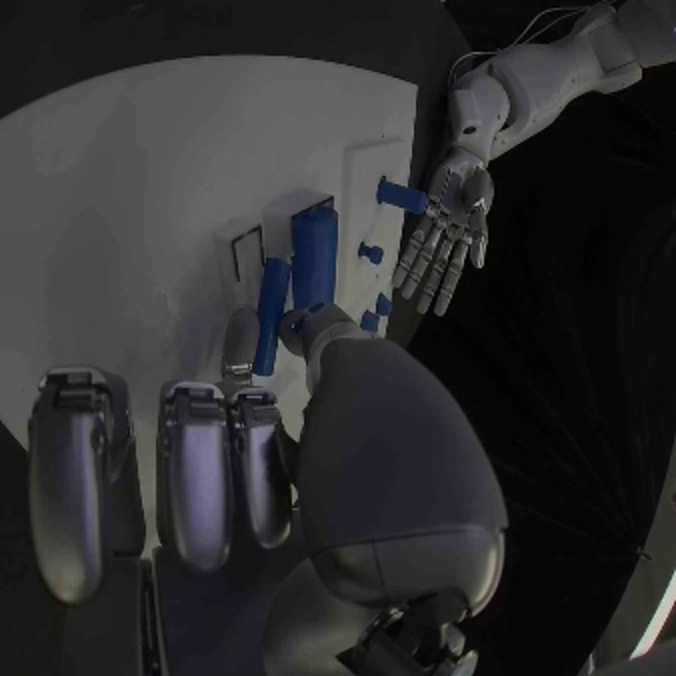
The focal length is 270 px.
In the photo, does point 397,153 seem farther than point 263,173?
Yes

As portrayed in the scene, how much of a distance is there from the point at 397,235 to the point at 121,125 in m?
0.296

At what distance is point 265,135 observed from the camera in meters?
0.116

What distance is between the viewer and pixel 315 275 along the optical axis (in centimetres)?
14.4

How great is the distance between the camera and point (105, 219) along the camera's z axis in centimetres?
6.8

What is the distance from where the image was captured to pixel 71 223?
0.057 metres

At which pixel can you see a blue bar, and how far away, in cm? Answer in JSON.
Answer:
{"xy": [271, 315], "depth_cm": 13.7}

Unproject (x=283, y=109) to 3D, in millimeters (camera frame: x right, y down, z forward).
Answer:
(-25, -96, 120)

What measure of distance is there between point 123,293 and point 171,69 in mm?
73

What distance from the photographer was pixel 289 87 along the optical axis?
4.63 inches

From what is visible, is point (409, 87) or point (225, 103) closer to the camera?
point (225, 103)

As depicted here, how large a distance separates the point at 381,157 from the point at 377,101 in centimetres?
4.0

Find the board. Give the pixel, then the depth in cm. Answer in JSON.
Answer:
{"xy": [77, 217], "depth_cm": 5.9}

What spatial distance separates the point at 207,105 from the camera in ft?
0.284

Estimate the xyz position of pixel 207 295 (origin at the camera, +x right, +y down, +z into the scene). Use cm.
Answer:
(-6.3, -1.7, 12.0)

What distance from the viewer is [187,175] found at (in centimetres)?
9.1

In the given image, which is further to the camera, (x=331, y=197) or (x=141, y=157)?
(x=331, y=197)

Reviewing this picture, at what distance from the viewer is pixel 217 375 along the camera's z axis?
0.141m

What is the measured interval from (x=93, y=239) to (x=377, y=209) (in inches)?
8.91
